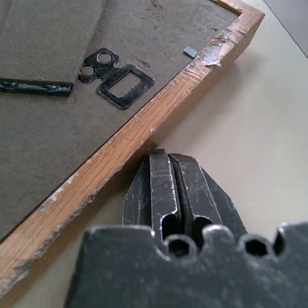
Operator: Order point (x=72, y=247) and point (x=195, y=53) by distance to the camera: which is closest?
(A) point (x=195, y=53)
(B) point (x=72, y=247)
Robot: B
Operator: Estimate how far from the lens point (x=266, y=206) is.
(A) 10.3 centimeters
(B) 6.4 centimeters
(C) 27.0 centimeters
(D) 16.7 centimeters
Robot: A
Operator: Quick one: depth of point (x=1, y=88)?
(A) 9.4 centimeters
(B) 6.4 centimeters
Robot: A
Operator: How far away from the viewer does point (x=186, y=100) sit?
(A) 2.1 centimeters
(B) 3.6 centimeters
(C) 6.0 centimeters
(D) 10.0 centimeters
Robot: D
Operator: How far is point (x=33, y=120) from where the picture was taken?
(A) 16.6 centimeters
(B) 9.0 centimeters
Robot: B
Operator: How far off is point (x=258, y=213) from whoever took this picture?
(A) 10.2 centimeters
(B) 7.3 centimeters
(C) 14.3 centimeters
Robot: A
